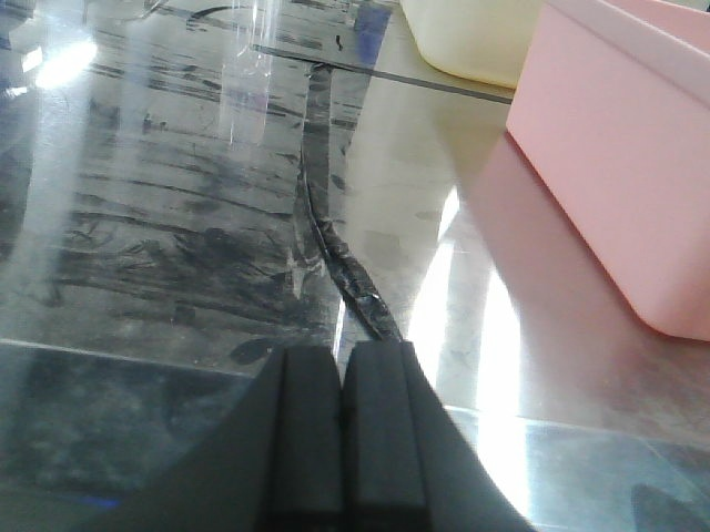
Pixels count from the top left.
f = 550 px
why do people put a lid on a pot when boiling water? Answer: a lid keeps the heat and steam in, so the water boils faster.
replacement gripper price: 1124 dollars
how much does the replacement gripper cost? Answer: the replacement gripper costs 1124 dollars.
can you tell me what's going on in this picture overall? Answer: it's a close view of a glossy surface with dark streaks and bright light reflections on it. a pink container and a cream one stand along the right and top, and a thin black strip runs down the middle. the dark jaws of a gripper show at the bottom.
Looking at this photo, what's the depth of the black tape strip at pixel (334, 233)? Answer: 24.7 centimeters
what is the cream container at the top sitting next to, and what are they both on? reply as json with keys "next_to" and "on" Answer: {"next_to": "pink container", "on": "shiny surface"}
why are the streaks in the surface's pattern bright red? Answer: they aren't red, the streaks are dark, close to black.
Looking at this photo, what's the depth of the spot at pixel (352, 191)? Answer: 28.3 centimeters
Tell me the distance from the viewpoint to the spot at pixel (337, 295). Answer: 21.3 centimeters
